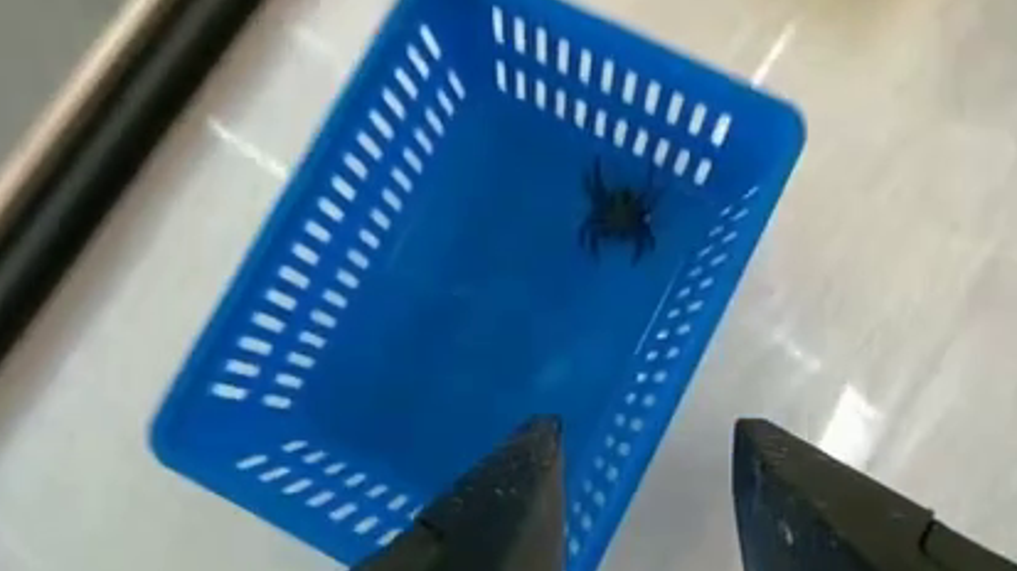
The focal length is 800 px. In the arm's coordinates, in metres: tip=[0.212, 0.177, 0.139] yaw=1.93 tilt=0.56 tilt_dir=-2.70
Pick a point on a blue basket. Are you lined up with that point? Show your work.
Blue basket: pixel (486, 306)
Where the gripper would land: (642, 465)
Gap right in the picture: about -0.048 m
Gap up in the picture: about 0.052 m
Picture right, in the arm's axes = (cos(yaw), sin(yaw)) = (cos(1.93), sin(1.93)) = (-0.352, 0.936)
Picture up, in the arm's axes = (-sin(yaw), cos(yaw)) = (-0.936, -0.352)
Move = gap right * picture right + gap up * picture up = -0.048 * (-0.352, 0.936) + 0.052 * (-0.936, -0.352) = (-0.032, -0.063) m
New position = tip + move = (0.212, 0.177) + (-0.032, -0.063) = (0.180, 0.114) m
Distance to move = sqrt((-0.032)^2 + (-0.063)^2) = 0.071 m
Lined up (within 0.02 m)? 0.071 >= 0.02, so no
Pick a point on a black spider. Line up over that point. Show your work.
Black spider: pixel (621, 212)
Where the gripper would land: (642, 465)
Gap right in the picture: about -0.004 m
Gap up in the picture: about 0.081 m
Picture right, in the arm's axes = (cos(yaw), sin(yaw)) = (cos(1.93), sin(1.93)) = (-0.352, 0.936)
Picture up, in the arm's axes = (-sin(yaw), cos(yaw)) = (-0.936, -0.352)
Move = gap right * picture right + gap up * picture up = -0.004 * (-0.352, 0.936) + 0.081 * (-0.936, -0.352) = (-0.074, -0.032) m
New position = tip + move = (0.212, 0.177) + (-0.074, -0.032) = (0.138, 0.145) m
Distance to move = sqrt((-0.074)^2 + (-0.032)^2) = 0.081 m
Lined up before moving (within 0.02 m)? 0.081 >= 0.02, so no
